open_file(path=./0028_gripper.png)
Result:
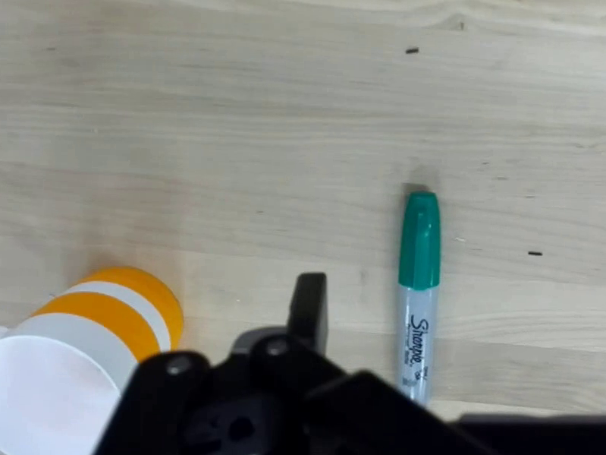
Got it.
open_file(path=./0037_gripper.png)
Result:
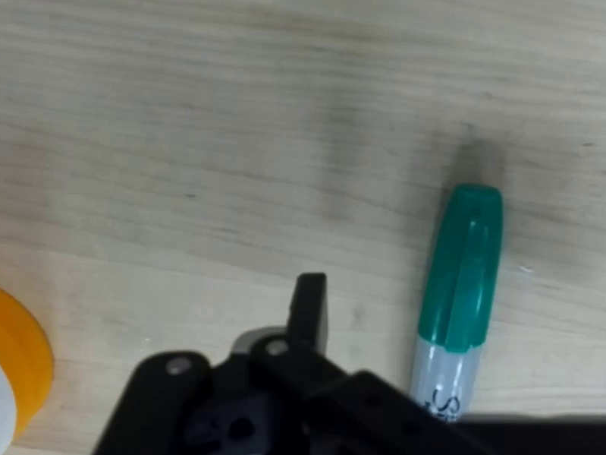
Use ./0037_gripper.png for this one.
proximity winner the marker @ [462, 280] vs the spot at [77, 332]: The marker @ [462, 280]
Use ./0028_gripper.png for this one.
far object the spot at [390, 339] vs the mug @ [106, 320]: The spot at [390, 339]
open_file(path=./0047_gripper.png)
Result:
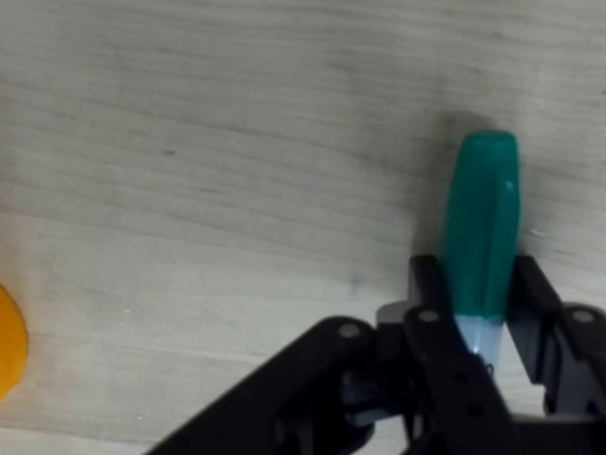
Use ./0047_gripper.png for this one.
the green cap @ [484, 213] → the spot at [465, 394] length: 66 millimeters
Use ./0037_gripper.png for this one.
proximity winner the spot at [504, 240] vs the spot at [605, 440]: The spot at [605, 440]
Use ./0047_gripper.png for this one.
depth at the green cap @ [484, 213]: 143 millimeters
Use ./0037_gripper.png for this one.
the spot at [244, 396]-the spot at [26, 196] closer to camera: The spot at [244, 396]
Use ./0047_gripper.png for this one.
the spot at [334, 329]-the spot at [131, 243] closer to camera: The spot at [334, 329]
